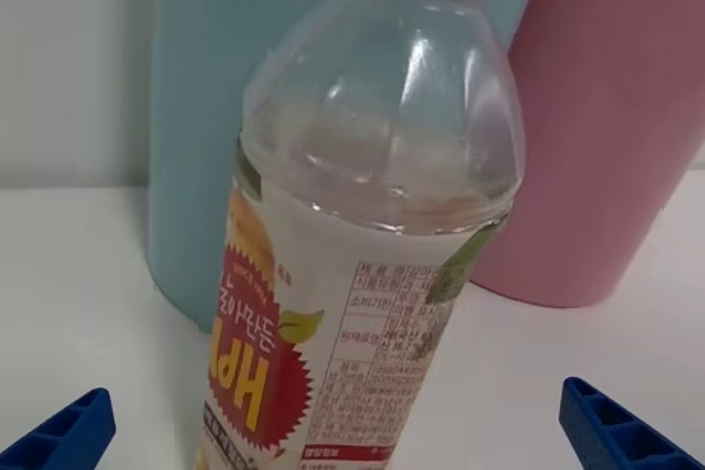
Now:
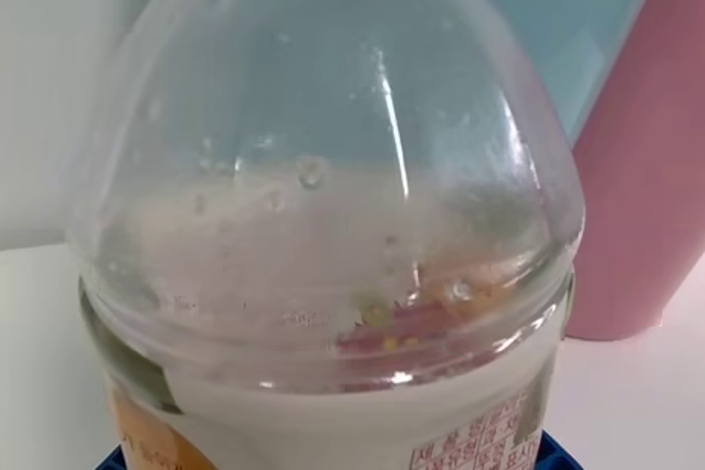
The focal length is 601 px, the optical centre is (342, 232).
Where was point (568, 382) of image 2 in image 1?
[512, 333]
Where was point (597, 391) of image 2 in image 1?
[539, 343]
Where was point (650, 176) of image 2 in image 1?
[586, 141]
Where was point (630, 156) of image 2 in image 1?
[567, 122]
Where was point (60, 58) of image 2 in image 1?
[76, 21]
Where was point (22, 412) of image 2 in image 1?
[18, 305]
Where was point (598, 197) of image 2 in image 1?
[541, 161]
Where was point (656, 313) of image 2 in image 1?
[610, 283]
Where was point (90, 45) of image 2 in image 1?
[102, 11]
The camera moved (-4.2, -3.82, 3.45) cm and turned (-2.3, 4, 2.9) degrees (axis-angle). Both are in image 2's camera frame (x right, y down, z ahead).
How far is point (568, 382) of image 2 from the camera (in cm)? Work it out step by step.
Match in image 1: (512, 333)
Lens distortion: small
With the camera's turn undone = (512, 333) rotated by (2.3, -4, -2.9) degrees = (471, 299)
Parallax in x = 471 − 568 = -97 px
Pixels from centre = 471 − 342 = 129 px
Depth = (focal length × move right − pixels from centre × move ahead) ÷ parallax = (601 × (-4.2) − 129 × 3.45) ÷ (-97) = (-2524.2 − 445.05) ÷ (-97) = -2969.25 ÷ (-97) = 30.6 cm
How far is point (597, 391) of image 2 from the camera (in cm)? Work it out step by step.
Match in image 1: (539, 343)
Lens distortion: small
With the camera's turn undone = (539, 343) rotated by (2.3, -4, -2.9) degrees = (497, 307)
Parallax in x = 497 − 597 = -100 px
Pixels from centre = 497 − 342 = 155 px
Depth = (focal length × move right − pixels from centre × move ahead) ÷ parallax = (601 × (-4.2) − 155 × 3.45) ÷ (-100) = (-2524.2 − 534.75) ÷ (-100) = -3058.95 ÷ (-100) = 30.6 cm
